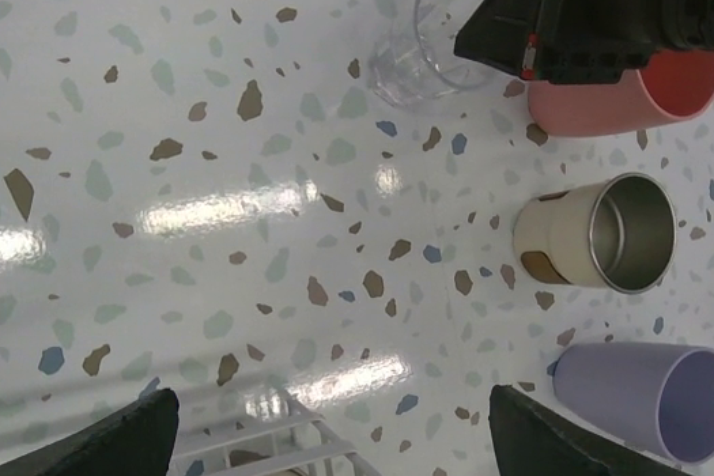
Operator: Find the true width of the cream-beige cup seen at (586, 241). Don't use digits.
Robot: sixty-six millimetres
